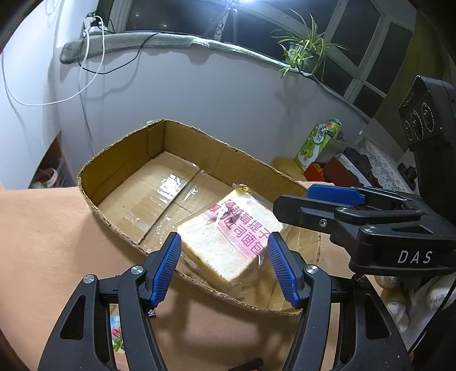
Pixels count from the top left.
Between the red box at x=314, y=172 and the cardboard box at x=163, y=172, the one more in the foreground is the cardboard box.
